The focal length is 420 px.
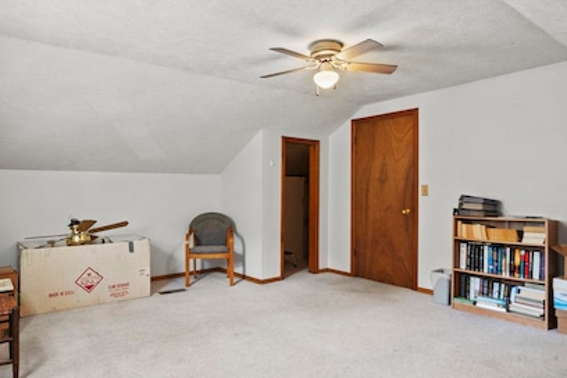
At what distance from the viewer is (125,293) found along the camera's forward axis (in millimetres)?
4260

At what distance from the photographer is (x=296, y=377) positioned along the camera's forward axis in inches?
102

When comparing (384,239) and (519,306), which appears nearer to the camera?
(519,306)

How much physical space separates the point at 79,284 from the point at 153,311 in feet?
2.61

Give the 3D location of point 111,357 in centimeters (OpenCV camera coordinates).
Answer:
(-119, 117, 281)

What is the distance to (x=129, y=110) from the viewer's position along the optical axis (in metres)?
4.03

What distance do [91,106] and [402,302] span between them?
11.8 ft

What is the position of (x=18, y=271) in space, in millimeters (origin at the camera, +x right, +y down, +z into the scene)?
(-2584, 807, 3928)

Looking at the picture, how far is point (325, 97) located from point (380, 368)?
3.13 m

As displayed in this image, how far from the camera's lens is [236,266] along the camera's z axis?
18.0 ft

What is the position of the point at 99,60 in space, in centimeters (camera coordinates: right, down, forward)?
(-148, -103, 334)

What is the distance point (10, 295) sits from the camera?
2.79 metres

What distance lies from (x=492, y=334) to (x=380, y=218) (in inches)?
80.3

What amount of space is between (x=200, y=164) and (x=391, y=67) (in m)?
3.01

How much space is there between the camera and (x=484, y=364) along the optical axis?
286cm

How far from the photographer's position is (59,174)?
14.9 feet

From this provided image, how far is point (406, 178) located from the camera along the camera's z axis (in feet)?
16.5

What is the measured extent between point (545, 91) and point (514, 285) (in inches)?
69.5

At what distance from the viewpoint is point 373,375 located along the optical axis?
2.63m

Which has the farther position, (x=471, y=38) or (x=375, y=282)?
(x=375, y=282)

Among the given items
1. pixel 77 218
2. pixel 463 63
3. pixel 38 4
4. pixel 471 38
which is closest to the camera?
pixel 38 4

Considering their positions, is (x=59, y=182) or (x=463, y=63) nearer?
(x=463, y=63)

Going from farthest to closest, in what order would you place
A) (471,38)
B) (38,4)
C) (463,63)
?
1. (463,63)
2. (471,38)
3. (38,4)
